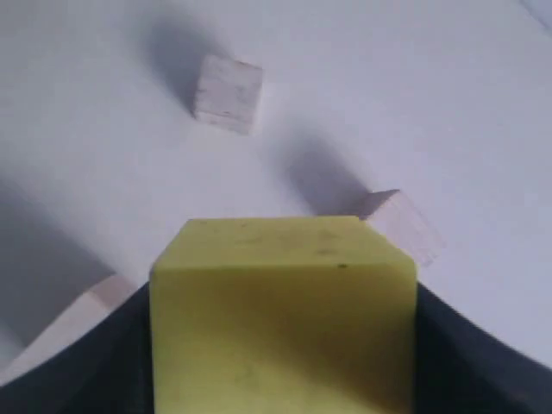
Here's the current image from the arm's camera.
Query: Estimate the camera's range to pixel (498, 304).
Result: 13.4 in
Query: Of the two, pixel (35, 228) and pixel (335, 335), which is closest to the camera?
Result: Pixel (335, 335)
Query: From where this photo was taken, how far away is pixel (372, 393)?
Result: 2.6 in
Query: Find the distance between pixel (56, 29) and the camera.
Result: 11.8 in
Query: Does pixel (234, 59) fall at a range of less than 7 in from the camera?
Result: No
